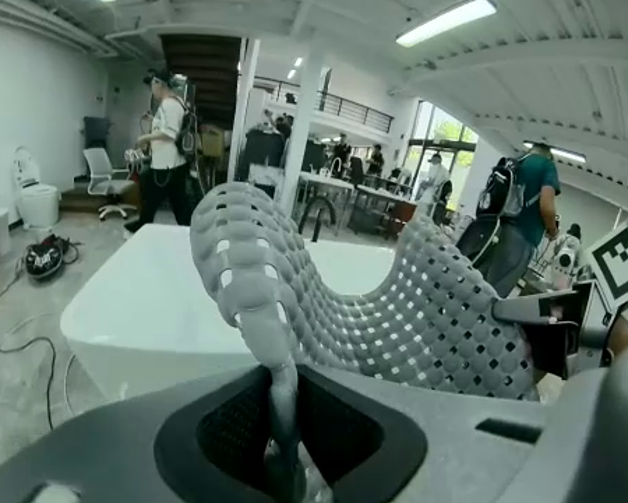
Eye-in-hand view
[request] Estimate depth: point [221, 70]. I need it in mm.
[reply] 2745 mm
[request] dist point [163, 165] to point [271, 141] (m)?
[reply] 1.963 m
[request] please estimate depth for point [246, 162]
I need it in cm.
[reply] 303.8 cm
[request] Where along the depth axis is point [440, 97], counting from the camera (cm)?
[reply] 302.7 cm
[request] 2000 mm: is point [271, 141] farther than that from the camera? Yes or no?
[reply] Yes
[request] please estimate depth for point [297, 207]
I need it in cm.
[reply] 333.0 cm
